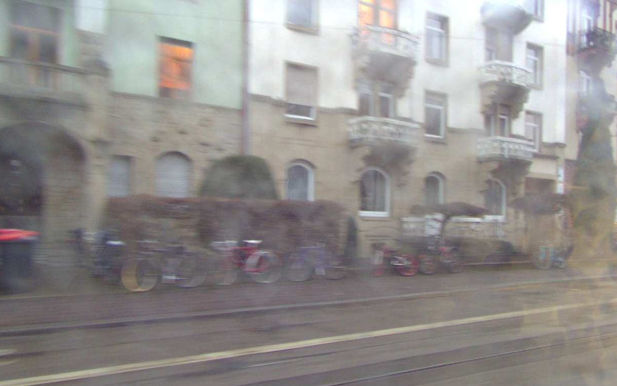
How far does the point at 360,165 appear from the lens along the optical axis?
66.4 ft

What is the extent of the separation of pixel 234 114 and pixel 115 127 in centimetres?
419

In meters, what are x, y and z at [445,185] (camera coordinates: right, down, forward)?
(6.45, -0.30, 24.11)

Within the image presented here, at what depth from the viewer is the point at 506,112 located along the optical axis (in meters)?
26.3

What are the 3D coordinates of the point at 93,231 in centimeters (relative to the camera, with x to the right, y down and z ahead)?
(-514, 89, 1166)

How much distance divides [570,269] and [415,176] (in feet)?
26.6

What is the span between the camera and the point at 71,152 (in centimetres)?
1451

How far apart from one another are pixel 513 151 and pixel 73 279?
20786 millimetres

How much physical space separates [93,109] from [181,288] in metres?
6.07

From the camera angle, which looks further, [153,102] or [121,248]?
[153,102]

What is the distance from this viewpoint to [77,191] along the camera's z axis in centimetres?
1458

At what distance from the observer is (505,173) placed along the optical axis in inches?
1023

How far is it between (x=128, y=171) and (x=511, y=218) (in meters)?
19.1

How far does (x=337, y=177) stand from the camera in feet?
66.3

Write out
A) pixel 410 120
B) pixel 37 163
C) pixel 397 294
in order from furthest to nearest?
pixel 410 120 → pixel 37 163 → pixel 397 294

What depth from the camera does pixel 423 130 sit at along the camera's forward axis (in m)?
23.7

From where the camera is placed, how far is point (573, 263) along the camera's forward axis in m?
18.8

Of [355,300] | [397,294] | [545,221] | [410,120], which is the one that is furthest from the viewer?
[545,221]

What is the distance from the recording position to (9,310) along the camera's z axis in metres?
7.68

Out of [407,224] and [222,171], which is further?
[407,224]

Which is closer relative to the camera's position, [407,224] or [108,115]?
[108,115]

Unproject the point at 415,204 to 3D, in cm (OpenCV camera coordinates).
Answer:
(415, 44, 1980)

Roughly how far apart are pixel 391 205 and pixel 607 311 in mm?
12988
